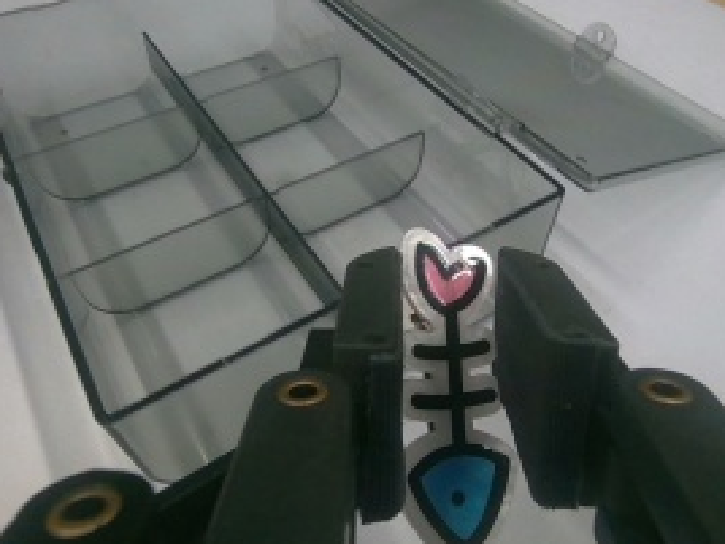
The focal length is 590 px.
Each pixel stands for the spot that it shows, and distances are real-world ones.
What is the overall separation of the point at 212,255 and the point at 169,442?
0.236 ft

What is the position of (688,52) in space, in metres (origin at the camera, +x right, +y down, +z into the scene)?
(0.168, -0.113, 0.293)

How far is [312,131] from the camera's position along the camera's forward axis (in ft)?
0.805

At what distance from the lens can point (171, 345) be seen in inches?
7.05

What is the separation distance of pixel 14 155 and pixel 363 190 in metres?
0.108

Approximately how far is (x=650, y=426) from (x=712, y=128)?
23.7cm

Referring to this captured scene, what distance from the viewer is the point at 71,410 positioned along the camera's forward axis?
0.545 feet

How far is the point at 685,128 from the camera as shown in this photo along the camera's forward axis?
0.248 m

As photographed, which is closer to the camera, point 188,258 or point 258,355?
point 258,355

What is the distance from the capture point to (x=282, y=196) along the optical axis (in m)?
0.187

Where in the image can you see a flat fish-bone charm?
(455, 382)

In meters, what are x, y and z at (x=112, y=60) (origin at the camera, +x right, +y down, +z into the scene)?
(-0.107, -0.090, 0.253)

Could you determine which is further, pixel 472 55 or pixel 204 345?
pixel 472 55

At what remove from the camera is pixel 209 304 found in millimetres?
188

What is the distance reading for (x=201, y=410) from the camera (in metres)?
0.128

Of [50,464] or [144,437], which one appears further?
[50,464]

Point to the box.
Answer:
(217,166)

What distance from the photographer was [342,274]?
19.6cm
